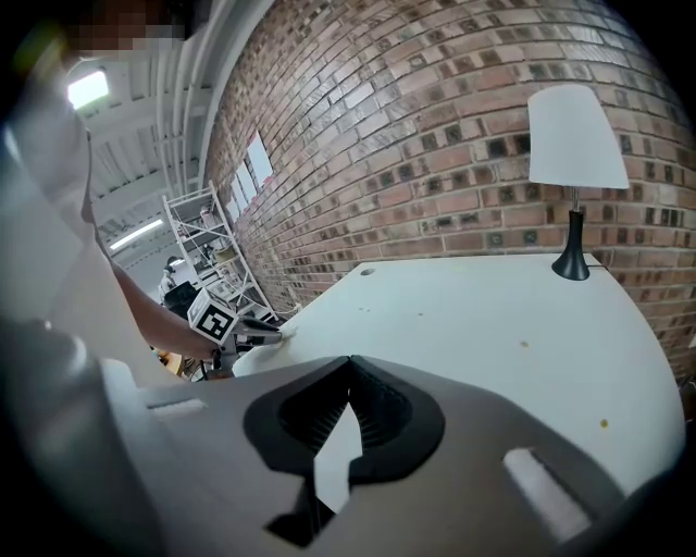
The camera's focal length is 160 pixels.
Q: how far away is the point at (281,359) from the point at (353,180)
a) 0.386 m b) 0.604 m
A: b)
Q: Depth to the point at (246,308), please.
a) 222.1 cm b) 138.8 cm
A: a)
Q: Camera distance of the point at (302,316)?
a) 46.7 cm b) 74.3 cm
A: a)
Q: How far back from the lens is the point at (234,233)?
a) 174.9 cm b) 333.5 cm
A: a)
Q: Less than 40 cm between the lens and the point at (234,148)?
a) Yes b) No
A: b)
